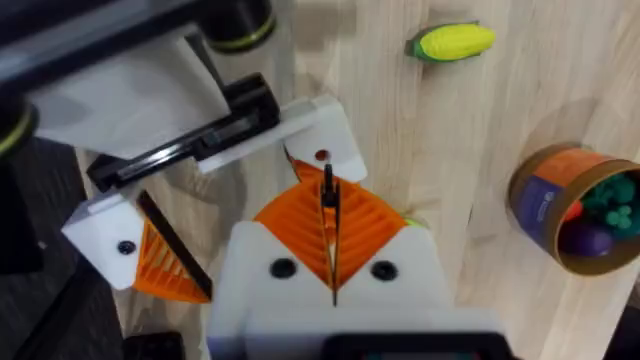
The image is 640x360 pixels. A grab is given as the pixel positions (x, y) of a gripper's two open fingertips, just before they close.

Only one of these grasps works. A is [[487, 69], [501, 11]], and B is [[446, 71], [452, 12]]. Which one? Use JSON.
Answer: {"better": "B", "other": "slips"}

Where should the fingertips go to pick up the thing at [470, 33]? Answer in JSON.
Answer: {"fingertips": [[449, 12], [449, 69]]}

